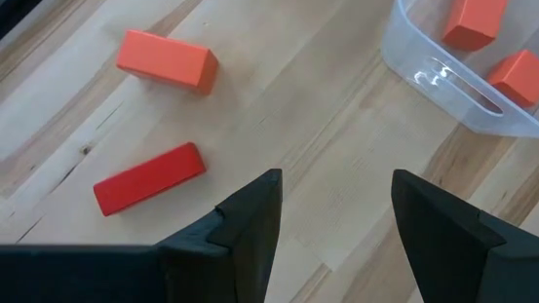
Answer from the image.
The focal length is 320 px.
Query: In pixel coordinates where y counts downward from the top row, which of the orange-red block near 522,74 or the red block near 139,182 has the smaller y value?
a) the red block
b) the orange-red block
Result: b) the orange-red block
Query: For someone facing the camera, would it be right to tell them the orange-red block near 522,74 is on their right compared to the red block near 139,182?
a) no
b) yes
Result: a) no
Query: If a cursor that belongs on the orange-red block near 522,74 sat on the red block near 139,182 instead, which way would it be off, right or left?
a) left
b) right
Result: a) left
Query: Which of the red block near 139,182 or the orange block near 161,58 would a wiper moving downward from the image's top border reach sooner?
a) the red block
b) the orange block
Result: b) the orange block
